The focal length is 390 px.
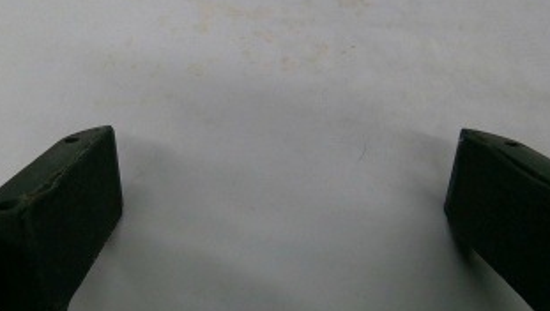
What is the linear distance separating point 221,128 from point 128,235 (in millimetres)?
39

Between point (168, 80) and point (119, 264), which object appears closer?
point (119, 264)

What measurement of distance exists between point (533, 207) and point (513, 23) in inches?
3.58

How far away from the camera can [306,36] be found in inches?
4.94

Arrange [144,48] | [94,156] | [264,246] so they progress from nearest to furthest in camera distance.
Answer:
1. [94,156]
2. [264,246]
3. [144,48]

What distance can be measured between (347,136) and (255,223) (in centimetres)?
3.7

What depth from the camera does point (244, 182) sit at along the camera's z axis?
0.344 ft

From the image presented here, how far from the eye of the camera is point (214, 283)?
0.310 ft

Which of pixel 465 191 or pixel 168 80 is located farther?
pixel 168 80

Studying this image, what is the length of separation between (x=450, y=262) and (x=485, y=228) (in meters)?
0.022

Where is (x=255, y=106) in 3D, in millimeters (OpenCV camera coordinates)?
(-6, -15, 114)

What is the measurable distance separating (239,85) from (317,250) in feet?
0.173

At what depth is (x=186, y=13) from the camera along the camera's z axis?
0.413ft

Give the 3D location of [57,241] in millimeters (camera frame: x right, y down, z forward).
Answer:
(-37, 14, 63)

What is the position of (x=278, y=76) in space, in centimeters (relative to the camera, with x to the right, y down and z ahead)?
(0.1, -2.4, 11.9)

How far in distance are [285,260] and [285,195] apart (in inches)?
0.66

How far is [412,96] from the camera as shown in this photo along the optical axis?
0.119 meters

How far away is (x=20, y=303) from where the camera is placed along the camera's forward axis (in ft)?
0.194

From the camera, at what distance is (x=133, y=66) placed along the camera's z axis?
4.59 inches

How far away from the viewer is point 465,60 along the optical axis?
126 mm

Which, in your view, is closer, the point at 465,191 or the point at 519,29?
the point at 465,191

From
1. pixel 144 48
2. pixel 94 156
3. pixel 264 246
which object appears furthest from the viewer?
pixel 144 48

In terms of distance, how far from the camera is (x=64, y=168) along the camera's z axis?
0.218 ft
